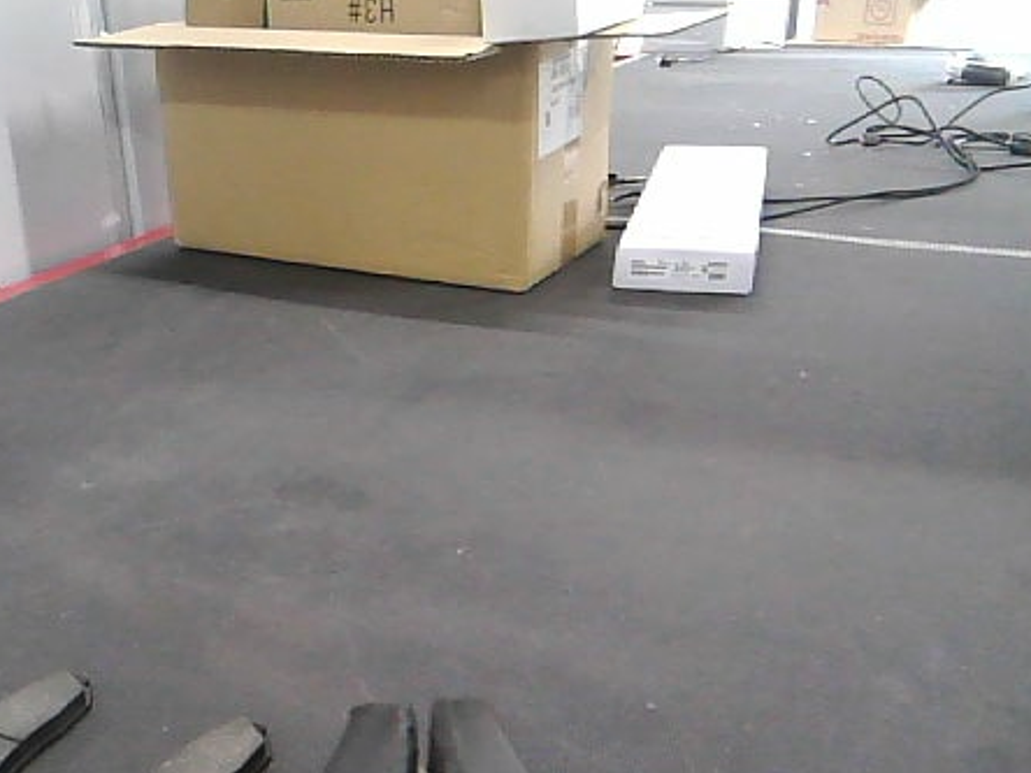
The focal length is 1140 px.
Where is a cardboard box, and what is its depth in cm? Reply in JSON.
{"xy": [416, 15], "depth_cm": 116.6}
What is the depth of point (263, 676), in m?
0.597
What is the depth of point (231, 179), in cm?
130.2
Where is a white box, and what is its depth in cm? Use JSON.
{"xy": [690, 240], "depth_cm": 119.8}
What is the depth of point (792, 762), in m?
0.529
